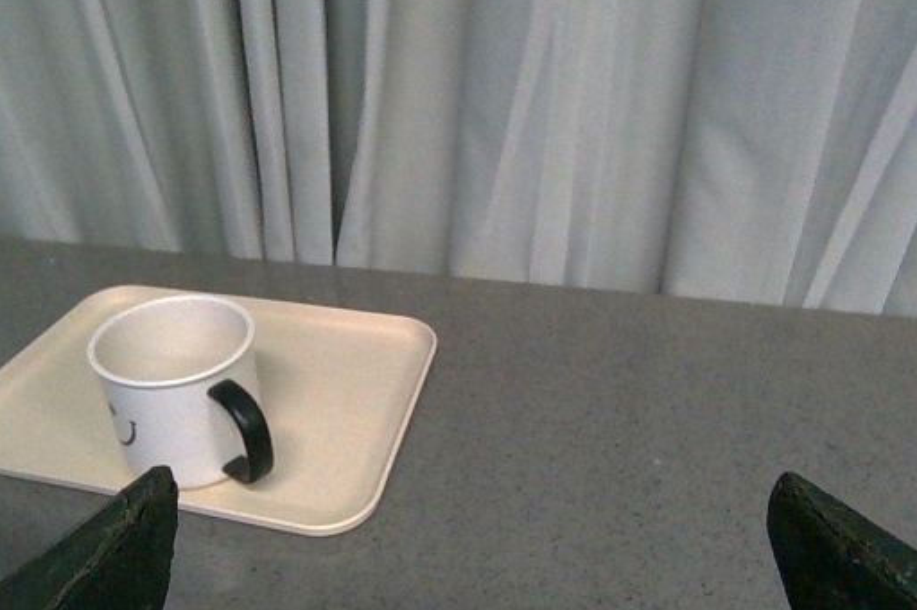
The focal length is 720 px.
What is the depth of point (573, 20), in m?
0.511
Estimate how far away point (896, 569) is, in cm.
7.6
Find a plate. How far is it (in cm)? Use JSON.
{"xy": [343, 413], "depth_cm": 49.7}
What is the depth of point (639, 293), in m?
0.642
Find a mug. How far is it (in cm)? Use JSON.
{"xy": [173, 388], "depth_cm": 38.5}
